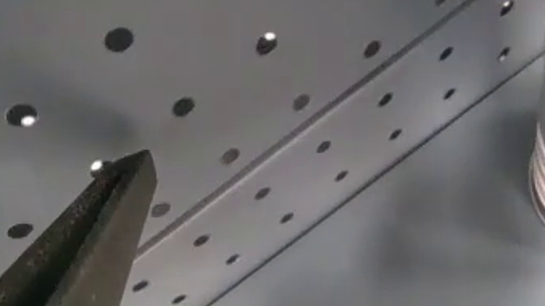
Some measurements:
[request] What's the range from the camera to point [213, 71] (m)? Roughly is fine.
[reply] 0.13 meters
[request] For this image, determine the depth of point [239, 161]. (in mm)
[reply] 155 millimeters
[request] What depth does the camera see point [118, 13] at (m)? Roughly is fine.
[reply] 0.11 meters
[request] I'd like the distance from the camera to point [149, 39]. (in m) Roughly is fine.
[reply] 0.11 meters
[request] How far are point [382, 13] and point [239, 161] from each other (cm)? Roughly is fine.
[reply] 6 centimeters
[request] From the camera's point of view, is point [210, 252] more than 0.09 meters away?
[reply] yes
